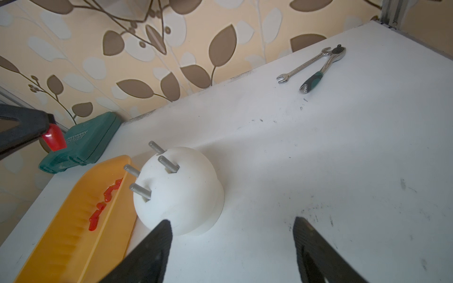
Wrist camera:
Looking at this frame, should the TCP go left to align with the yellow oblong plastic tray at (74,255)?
yes
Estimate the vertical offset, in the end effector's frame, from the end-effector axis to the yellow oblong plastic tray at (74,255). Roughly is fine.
down: 27 cm
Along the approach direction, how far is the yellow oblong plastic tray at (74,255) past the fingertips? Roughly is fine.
13 cm
